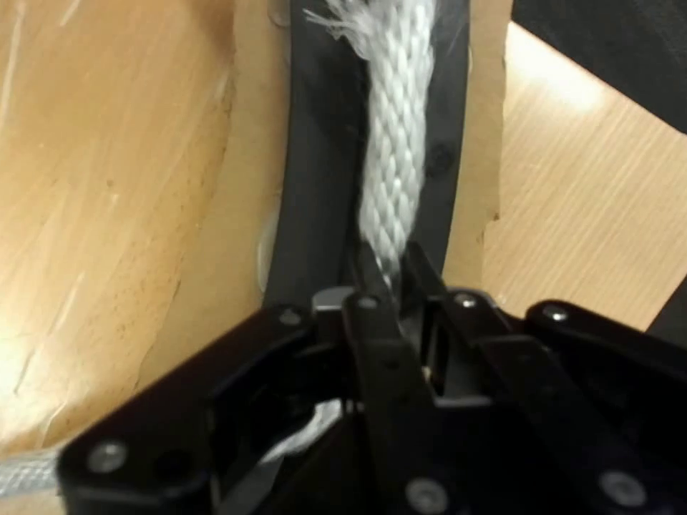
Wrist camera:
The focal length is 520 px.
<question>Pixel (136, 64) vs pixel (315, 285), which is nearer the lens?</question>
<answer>pixel (315, 285)</answer>
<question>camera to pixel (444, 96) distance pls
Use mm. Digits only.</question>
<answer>189</answer>
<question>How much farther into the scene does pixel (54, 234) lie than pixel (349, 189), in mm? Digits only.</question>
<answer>70</answer>
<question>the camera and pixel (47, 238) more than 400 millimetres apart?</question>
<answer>Nope</answer>
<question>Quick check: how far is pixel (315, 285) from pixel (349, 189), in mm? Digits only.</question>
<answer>38</answer>
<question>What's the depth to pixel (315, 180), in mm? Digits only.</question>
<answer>194</answer>
